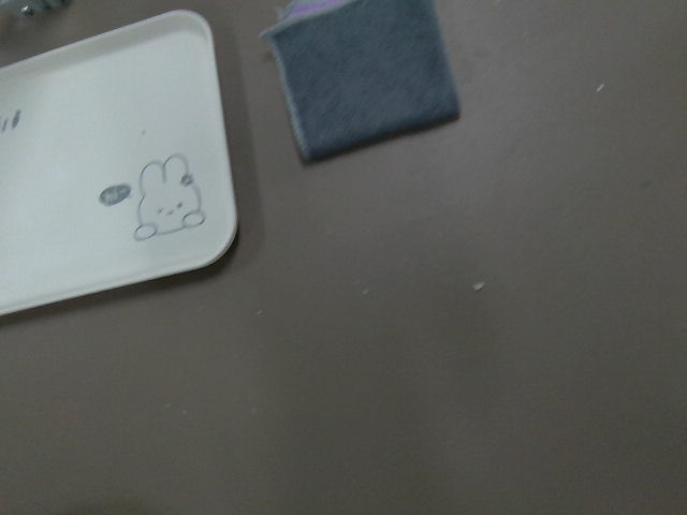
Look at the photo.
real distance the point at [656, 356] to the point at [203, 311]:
30.4 cm
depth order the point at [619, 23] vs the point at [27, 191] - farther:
The point at [27, 191]
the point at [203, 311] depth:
36.8 cm
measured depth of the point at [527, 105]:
35.3 cm
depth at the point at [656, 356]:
30.5 cm
